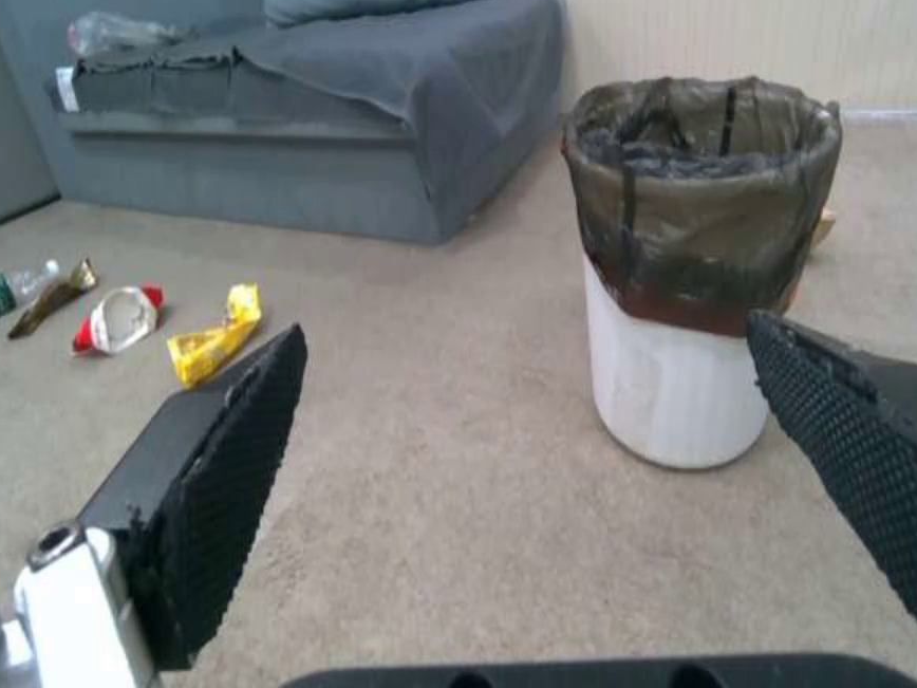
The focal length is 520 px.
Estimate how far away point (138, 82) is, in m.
1.342
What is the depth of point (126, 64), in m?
1.350
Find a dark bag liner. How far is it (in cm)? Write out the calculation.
Position in the image: (704, 179)
Edge pixels: (570, 173), (816, 221)
Size in the image = sqrt((816 - 570)^2 + (221 - 173)^2) = 251 px
True size: about 22.4 cm
Distance from the camera = focal length * true size / size in the image = 520 * 22.4 / 251 = 46.4 cm
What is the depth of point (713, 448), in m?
0.549
